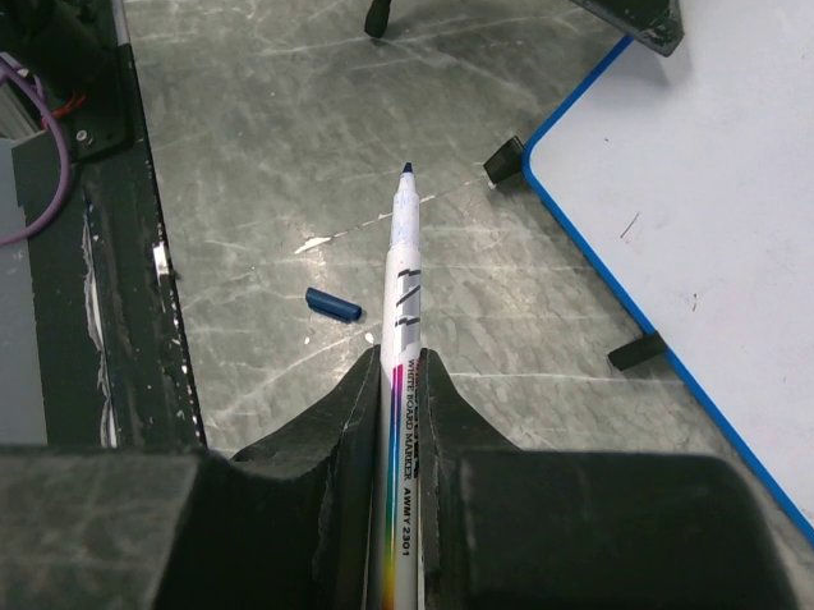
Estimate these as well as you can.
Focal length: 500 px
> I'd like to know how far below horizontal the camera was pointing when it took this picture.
71°.
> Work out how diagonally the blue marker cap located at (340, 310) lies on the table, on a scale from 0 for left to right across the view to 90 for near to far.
23°.
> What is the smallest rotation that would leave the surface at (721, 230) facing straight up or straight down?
39°.
